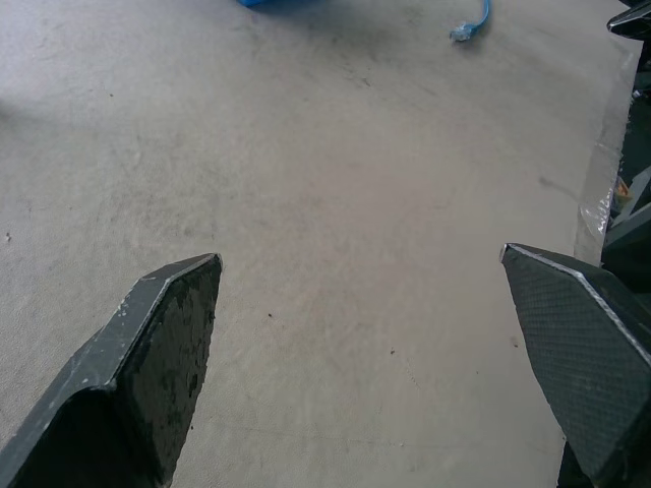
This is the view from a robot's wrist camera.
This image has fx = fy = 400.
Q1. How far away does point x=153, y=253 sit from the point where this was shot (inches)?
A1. Depth: 5.9 inches.

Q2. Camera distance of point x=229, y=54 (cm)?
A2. The depth is 22.6 centimeters.

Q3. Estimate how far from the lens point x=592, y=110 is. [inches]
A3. 12.6 inches.

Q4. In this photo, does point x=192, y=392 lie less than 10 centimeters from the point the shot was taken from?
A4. Yes

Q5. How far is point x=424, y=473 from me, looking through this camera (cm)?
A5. 13.6 centimeters.

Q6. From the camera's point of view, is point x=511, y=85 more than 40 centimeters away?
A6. No

